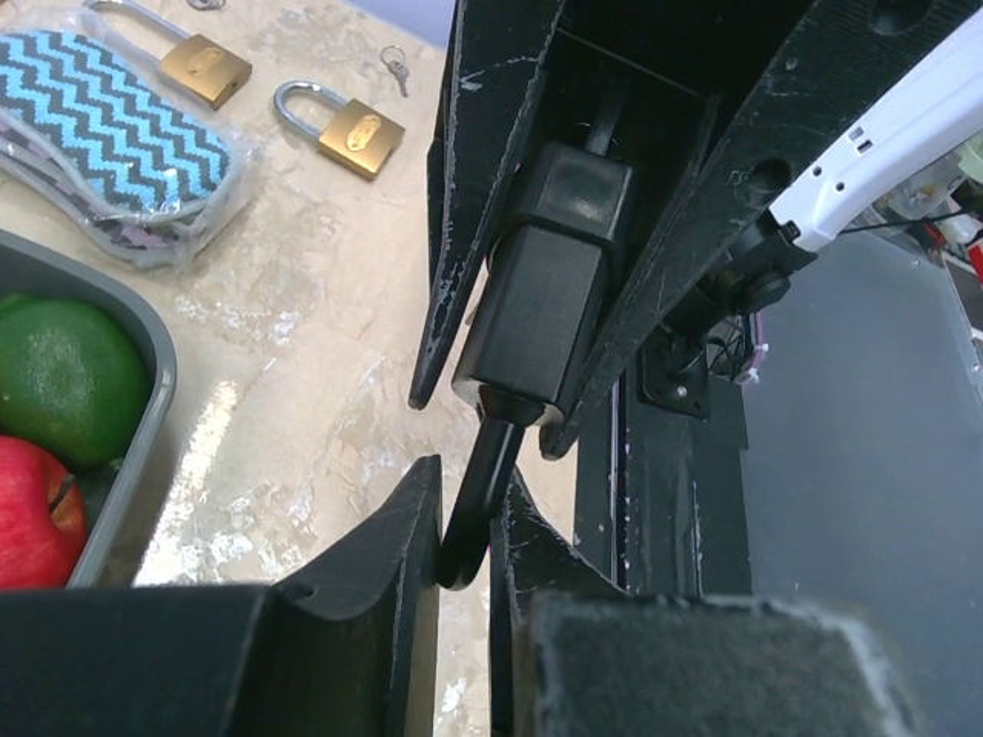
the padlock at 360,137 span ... 10.2 centimetres
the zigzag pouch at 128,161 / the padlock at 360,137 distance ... 18.8 centimetres
